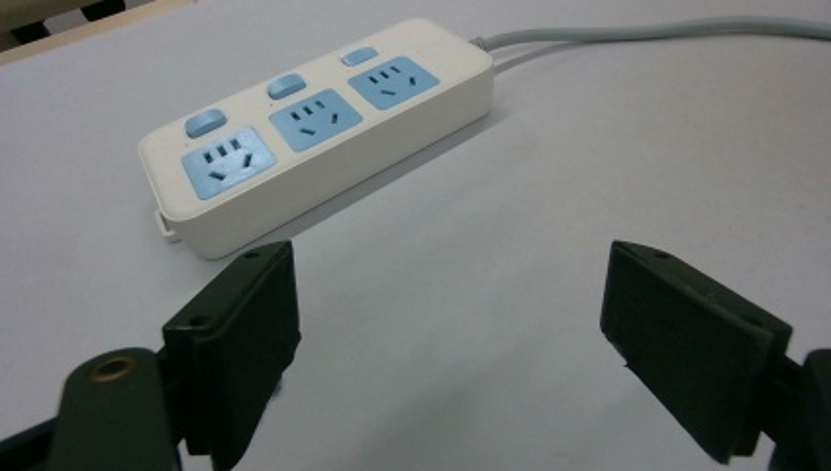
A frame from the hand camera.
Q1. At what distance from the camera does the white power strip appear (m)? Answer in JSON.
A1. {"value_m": 0.178}

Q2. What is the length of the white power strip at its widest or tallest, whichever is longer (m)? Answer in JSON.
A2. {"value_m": 0.165}

